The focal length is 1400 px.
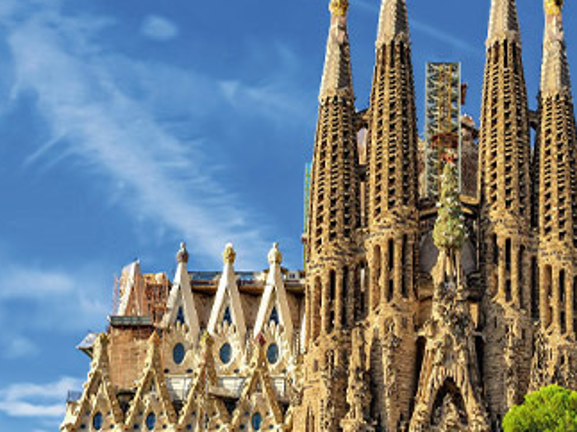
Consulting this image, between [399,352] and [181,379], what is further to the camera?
[181,379]

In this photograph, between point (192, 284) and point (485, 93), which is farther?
point (192, 284)

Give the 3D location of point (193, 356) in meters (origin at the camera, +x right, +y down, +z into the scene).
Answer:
(-4.96, 7.38, 74.07)

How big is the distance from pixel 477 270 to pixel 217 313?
1736cm

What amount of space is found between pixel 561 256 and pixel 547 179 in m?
3.95

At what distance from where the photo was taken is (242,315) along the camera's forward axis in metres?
75.3

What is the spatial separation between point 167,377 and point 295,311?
8.48 meters

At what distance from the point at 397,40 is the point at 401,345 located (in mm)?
14901

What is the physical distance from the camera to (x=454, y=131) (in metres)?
74.0

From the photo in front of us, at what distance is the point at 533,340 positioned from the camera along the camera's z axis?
199 ft

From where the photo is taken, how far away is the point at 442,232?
61.9m

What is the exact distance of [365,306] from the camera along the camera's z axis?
63.0 meters

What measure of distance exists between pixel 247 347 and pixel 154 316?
265 inches

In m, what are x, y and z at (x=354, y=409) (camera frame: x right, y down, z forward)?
(2.81, 8.23, 59.33)

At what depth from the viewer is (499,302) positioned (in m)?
61.3

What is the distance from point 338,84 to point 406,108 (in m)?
3.75

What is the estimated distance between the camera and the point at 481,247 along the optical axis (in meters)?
63.1

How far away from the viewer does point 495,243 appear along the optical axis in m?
62.8

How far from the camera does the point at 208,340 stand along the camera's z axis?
69.5 m

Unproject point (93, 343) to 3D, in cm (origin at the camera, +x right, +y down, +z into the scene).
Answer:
(-1066, 701, 7760)

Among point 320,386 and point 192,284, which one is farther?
point 192,284
